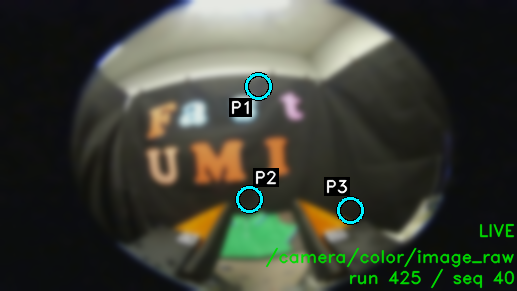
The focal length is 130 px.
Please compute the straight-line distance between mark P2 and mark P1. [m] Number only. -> 1.190
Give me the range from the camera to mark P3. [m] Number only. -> 0.920
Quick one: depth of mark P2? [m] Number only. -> 0.959
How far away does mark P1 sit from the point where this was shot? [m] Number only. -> 1.177
